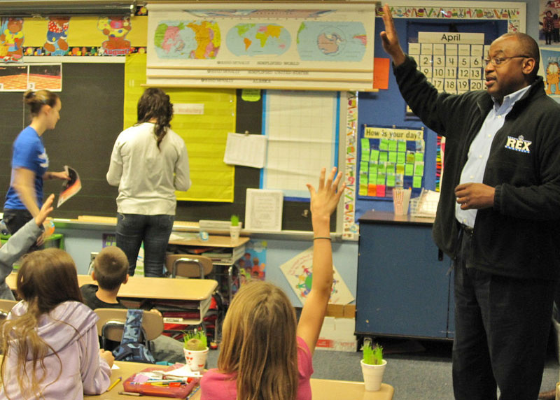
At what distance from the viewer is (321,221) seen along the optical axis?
1543 millimetres

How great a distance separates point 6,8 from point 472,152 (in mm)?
4549

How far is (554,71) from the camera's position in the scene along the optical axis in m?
4.59

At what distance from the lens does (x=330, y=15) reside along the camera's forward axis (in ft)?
15.4

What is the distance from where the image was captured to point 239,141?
4891 millimetres

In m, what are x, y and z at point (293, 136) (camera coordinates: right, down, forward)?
(0.11, -0.51, 4.84)

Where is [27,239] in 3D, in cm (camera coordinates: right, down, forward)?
(-111, 17, 266)

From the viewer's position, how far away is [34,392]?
5.75ft

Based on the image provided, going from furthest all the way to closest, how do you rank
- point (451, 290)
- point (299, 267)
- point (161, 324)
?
point (299, 267) → point (451, 290) → point (161, 324)

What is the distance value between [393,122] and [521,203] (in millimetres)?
2971

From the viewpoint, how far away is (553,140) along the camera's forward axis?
184cm

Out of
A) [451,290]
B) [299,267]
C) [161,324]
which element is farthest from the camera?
[299,267]

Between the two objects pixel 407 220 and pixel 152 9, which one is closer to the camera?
pixel 407 220

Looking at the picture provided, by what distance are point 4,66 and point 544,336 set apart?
4.88 m

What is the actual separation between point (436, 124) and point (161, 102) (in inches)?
88.4

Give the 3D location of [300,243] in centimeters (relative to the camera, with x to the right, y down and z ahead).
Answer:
(17, 35, 490)

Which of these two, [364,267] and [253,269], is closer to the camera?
[364,267]

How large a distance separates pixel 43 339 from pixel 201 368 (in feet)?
1.90

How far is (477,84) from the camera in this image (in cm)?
464

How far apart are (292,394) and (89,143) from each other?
4244 mm

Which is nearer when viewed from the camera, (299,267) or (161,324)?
(161,324)

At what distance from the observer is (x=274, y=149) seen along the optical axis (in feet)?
16.0

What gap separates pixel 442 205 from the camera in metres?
2.15
